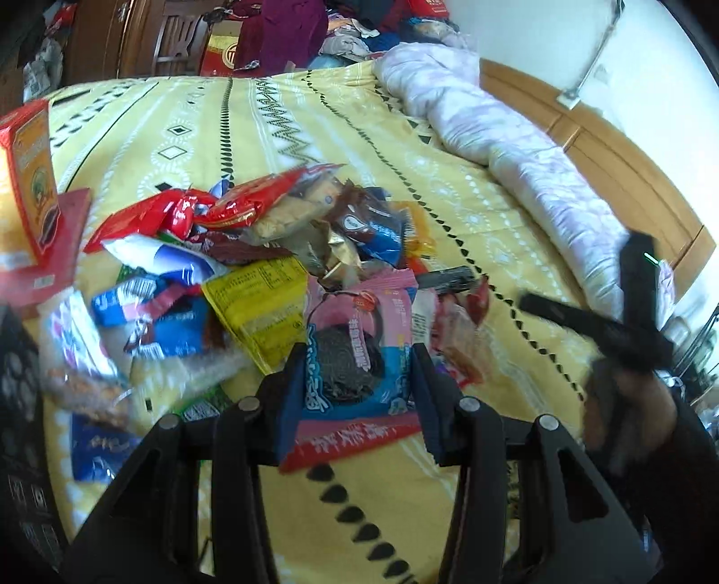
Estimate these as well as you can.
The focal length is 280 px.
What's the spatial distance between the spot at <154, 339> and the pink-and-blue cookie packet at <355, 355> (millimeters)?

132

Estimate how far from the lens the pink-and-blue cookie packet at <355, 355> is. Answer in millimeters.

105

Say whether the spot at <398, 165> sits closer to the lens than the spot at <264, 215> does.

Nope

I want to know how far the spot at <264, 215> is from the spot at <346, 302>. Answer in millimeters.

122

